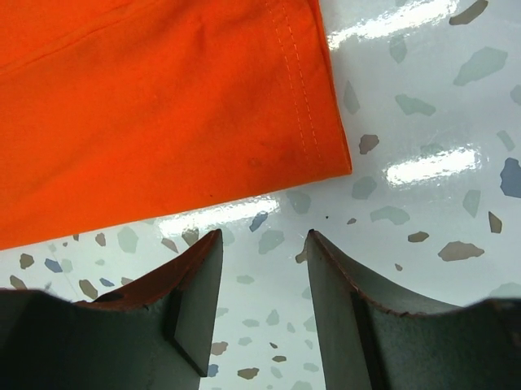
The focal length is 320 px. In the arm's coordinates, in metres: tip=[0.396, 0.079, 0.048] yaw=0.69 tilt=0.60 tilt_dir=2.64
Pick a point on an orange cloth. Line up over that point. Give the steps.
Orange cloth: at (145, 109)
Going straight down, the gripper lands at: (280, 211)
Offset right in the picture ≈ -0.076 m
Offset up in the picture ≈ 0.056 m
Picture right, in the arm's axes = (cos(yaw), sin(yaw)) = (cos(0.69), sin(0.69)) = (0.771, 0.637)
Picture up, in the arm's axes = (-sin(yaw), cos(yaw)) = (-0.637, 0.771)
Move = offset right × picture right + offset up × picture up = -0.076 × (0.771, 0.637) + 0.056 × (-0.637, 0.771) = (-0.094, -0.005) m
Goal = tip + move = (0.396, 0.079) + (-0.094, -0.005) = (0.302, 0.074) m
Distance to move = √((-0.094)² + (-0.005)²) = 0.094 m
Lined up before moving (within 0.02 m)? 0.094 ≥ 0.02, so no
